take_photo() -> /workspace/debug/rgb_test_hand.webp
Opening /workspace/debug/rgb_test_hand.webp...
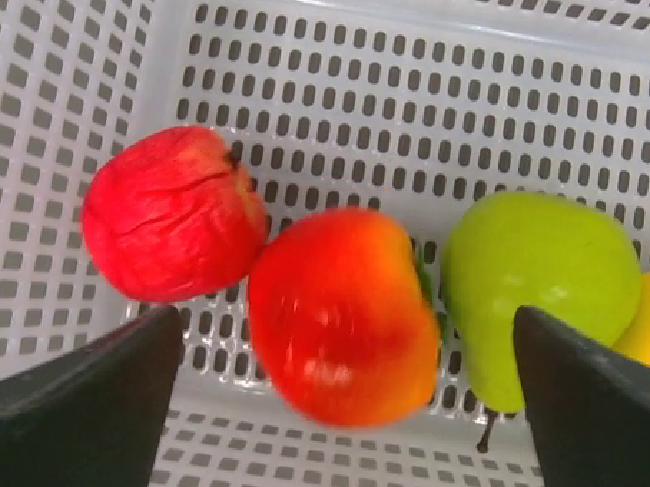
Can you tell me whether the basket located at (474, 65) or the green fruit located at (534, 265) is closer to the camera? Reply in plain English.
The green fruit sits closer.
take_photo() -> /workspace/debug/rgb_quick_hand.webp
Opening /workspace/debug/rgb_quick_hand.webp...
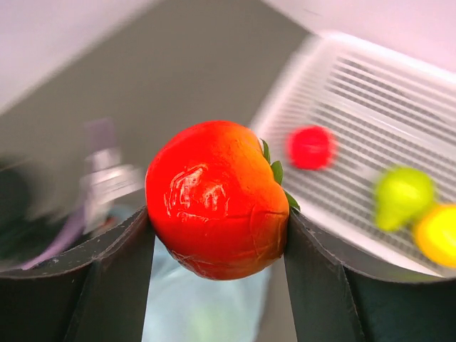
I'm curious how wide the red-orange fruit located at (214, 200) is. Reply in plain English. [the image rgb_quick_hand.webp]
57 millimeters wide.
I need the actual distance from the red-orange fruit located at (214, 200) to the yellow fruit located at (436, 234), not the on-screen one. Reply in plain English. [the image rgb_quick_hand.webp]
roughly 356 millimeters
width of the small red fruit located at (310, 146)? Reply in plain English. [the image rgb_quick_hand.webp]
I'd say 68 millimeters.
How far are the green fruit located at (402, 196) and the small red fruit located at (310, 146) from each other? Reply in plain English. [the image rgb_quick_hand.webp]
That's roughly 135 millimeters.
